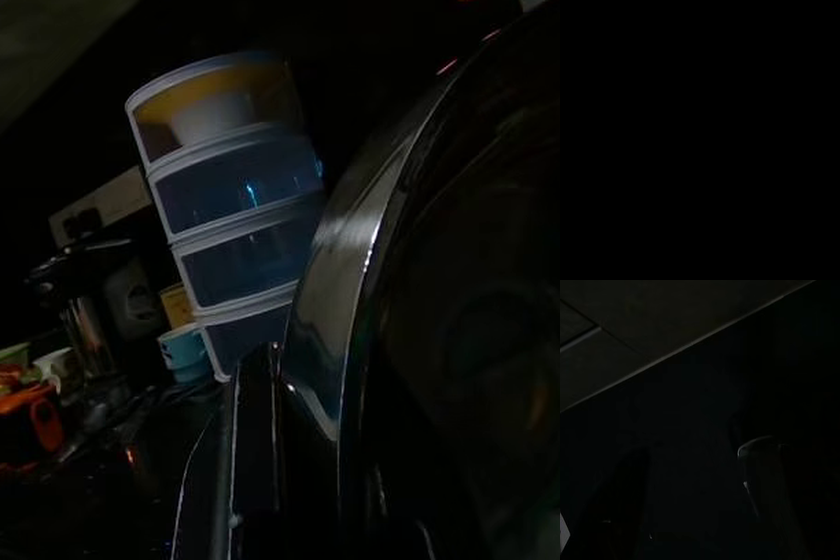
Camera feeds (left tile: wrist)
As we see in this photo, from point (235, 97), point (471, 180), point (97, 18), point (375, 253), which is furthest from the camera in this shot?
point (97, 18)

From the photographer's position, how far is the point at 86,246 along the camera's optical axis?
2.934 ft

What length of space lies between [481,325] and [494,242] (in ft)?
0.067

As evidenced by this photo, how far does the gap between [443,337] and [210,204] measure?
607 millimetres

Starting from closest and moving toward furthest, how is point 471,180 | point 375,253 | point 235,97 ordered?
point 375,253
point 471,180
point 235,97

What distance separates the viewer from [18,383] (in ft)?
3.753

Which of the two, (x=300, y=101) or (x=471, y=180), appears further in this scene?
(x=300, y=101)

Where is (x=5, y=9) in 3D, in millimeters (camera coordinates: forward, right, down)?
(743, -380, -374)

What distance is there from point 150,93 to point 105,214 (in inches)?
19.31

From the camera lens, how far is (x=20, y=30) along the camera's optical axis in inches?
32.18

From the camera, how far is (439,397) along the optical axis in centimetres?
12.7

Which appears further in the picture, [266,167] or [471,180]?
[266,167]

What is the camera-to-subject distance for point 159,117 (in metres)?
0.700

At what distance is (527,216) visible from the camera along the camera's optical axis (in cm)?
13.9

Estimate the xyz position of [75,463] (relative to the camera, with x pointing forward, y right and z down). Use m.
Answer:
(0.697, -0.259, 0.232)

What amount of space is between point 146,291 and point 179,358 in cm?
13.2

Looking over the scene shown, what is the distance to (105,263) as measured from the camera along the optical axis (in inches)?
35.93

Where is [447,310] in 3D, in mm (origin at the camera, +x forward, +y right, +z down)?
(129, 39, 7)

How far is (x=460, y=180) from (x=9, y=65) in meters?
1.007

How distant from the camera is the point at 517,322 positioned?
144 millimetres

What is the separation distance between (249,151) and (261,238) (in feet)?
0.363

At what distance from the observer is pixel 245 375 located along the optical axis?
0.270 feet

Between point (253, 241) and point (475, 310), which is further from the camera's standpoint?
point (253, 241)
